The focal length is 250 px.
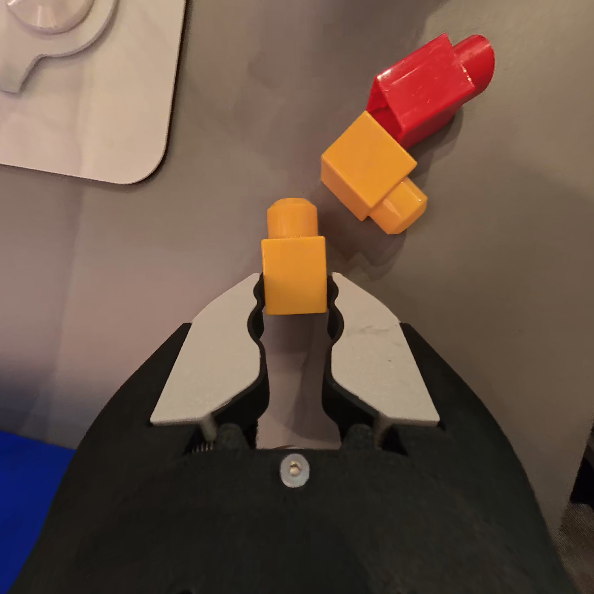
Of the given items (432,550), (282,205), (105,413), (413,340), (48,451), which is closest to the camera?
(432,550)

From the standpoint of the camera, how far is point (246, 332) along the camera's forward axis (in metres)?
0.09

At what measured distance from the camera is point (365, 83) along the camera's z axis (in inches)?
6.01

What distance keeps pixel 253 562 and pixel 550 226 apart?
0.21 meters

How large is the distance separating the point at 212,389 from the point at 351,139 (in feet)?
0.42

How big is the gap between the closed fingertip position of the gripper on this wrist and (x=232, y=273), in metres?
0.05

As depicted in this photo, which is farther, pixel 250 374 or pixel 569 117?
pixel 569 117

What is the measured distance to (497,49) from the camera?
0.14 meters

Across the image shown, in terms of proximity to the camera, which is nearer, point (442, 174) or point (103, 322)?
point (442, 174)

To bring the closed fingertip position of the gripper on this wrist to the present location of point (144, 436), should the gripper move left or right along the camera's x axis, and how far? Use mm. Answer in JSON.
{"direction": "left", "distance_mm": 35}

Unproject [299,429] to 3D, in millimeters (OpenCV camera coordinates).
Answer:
(2, 90, 169)

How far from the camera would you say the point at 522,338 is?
6.05 inches

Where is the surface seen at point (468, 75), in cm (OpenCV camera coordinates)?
(8.5, -11.0, 12.4)

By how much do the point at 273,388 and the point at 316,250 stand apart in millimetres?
101

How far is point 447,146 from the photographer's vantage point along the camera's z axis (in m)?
0.15

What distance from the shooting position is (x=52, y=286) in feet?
0.58

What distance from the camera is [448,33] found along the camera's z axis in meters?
0.15

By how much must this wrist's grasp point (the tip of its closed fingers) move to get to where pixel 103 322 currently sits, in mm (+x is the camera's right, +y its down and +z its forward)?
(-137, 28, 34)

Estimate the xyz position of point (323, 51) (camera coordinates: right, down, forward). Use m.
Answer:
(0.016, -0.151, 0.154)

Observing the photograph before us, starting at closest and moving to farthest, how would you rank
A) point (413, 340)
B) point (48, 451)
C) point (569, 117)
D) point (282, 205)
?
point (413, 340), point (282, 205), point (569, 117), point (48, 451)

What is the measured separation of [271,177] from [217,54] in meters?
0.09

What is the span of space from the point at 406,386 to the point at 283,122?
0.17 m

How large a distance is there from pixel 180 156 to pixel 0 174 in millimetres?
133

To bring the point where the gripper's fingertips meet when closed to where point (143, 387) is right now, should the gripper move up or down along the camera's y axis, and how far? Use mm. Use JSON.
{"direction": "down", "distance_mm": 35}

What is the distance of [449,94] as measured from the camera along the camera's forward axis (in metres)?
0.12

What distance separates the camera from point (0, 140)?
171mm
